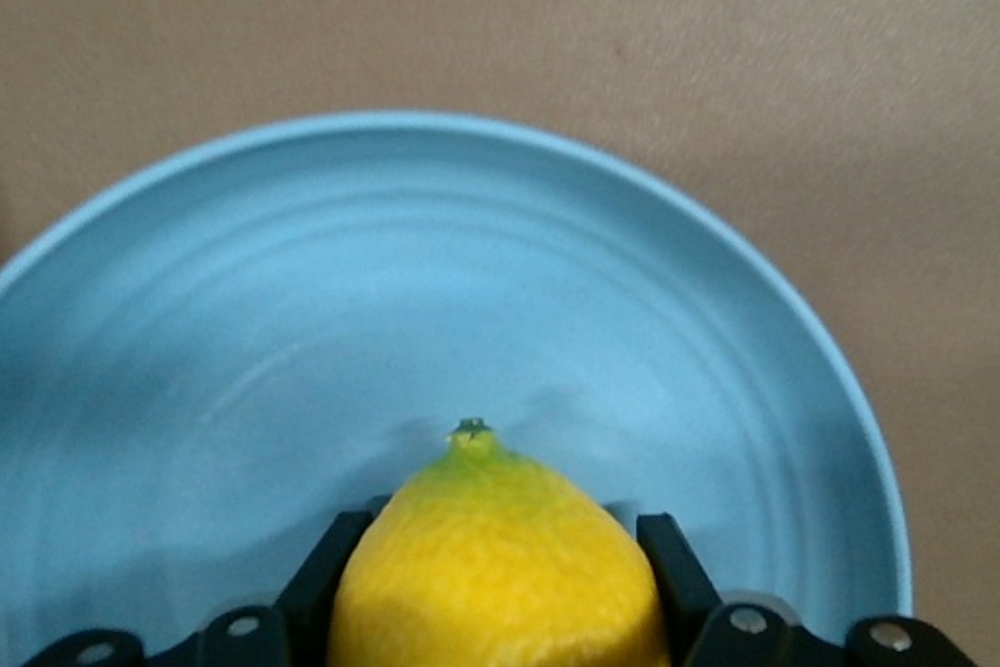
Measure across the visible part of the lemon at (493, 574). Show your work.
Actual size ≈ 5.1 cm
Edge pixels: (343, 574), (652, 574)
Size in the image = 652 − 343 = 309 px
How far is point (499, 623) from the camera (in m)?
0.11
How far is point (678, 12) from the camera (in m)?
0.17
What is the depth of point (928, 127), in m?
0.17
